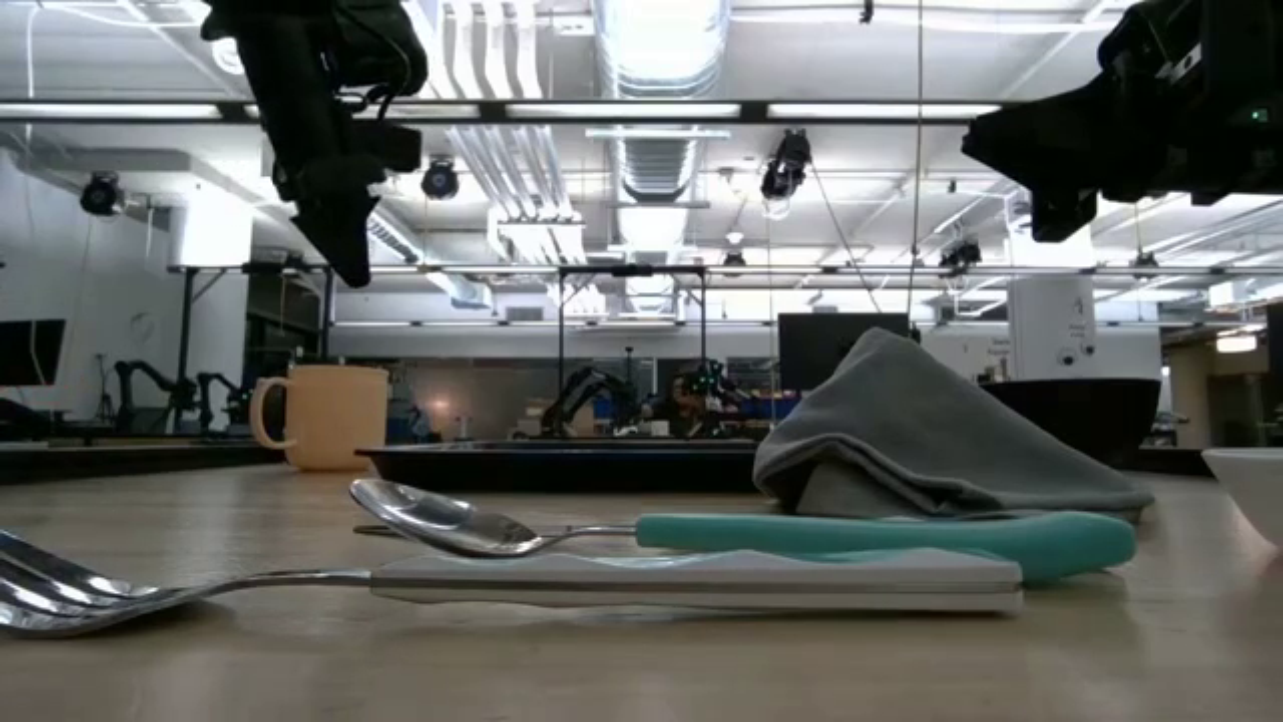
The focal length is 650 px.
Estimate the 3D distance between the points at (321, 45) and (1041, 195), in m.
0.544
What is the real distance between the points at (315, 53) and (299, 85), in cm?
3.2
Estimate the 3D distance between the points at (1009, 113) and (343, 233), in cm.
47.3
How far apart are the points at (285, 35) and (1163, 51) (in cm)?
57.0
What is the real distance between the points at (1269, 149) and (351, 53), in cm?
59.6
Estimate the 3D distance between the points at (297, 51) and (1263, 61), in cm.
57.6
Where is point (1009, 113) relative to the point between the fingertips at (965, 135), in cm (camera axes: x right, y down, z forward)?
1.6, -0.6, -1.8
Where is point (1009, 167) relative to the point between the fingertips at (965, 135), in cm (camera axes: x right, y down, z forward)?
2.8, 1.9, 0.2
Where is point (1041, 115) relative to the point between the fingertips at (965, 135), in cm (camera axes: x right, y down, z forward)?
3.0, -0.2, -2.6
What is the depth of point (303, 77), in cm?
49.2
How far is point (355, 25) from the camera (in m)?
0.510
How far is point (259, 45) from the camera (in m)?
0.478
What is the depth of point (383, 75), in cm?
54.0
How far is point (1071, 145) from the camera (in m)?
0.358
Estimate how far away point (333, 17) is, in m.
0.504
